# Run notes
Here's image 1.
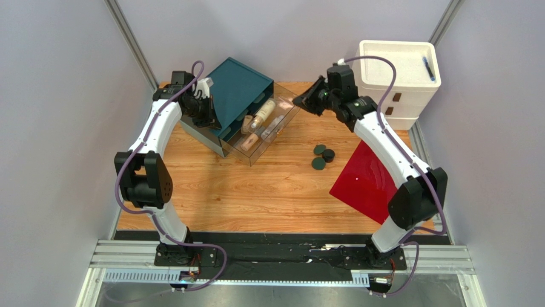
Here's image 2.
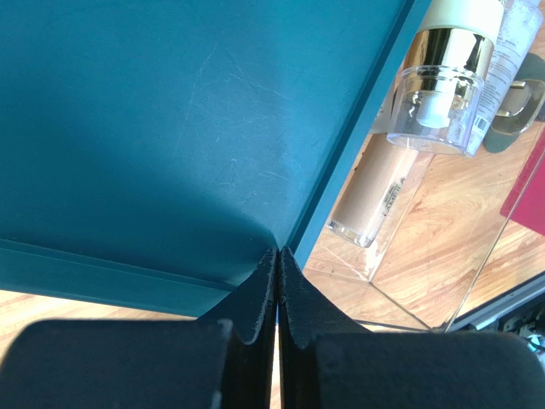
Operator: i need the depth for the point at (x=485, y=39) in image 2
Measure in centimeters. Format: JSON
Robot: {"result_cm": 19.5}
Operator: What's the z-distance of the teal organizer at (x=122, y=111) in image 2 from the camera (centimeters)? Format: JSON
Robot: {"result_cm": 10.9}
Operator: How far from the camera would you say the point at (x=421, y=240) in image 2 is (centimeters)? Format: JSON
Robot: {"result_cm": 42.9}
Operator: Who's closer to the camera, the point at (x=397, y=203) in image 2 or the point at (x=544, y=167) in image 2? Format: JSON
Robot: {"result": "point at (x=397, y=203) in image 2"}
